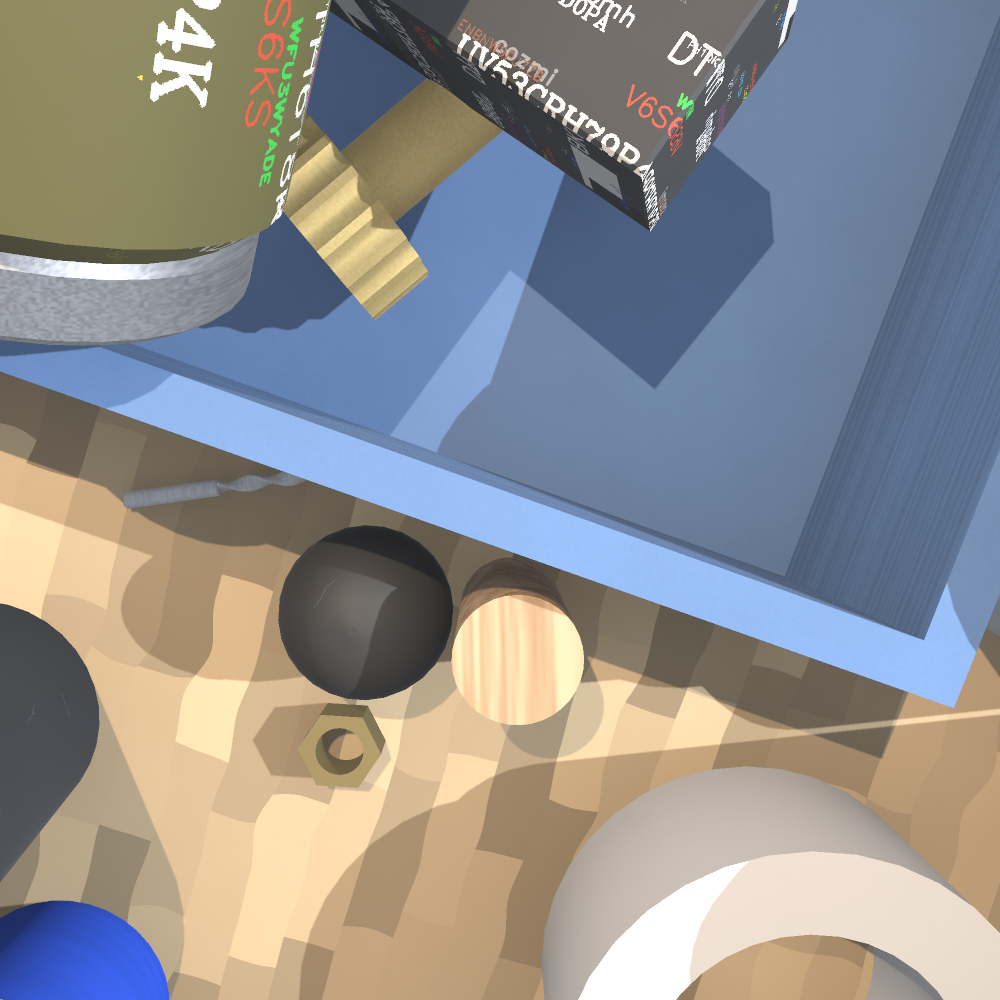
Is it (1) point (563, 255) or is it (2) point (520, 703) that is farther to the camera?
(1) point (563, 255)

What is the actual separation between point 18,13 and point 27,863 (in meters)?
0.221

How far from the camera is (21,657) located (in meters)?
0.199

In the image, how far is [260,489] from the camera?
0.224 m

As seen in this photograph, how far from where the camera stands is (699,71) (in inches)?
5.38

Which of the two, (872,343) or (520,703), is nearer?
(520,703)

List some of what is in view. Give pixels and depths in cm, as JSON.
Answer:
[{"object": "ball", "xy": [365, 612], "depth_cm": 18.4}, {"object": "cylinder", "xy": [515, 644], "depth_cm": 17.2}]

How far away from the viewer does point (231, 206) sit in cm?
13.0

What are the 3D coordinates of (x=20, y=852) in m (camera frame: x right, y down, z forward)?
(-0.110, 0.081, 0.188)

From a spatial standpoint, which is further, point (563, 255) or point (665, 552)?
point (563, 255)

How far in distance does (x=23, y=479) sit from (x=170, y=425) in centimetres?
10.3

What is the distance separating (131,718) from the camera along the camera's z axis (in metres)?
0.228

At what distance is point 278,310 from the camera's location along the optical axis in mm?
217

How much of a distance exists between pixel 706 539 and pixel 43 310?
0.539 ft

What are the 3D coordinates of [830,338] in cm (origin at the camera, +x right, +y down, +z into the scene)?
(8.8, -4.3, 22.0)

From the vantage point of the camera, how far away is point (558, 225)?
21.7 centimetres

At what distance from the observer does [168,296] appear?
0.135 meters

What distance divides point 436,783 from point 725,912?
0.083 metres
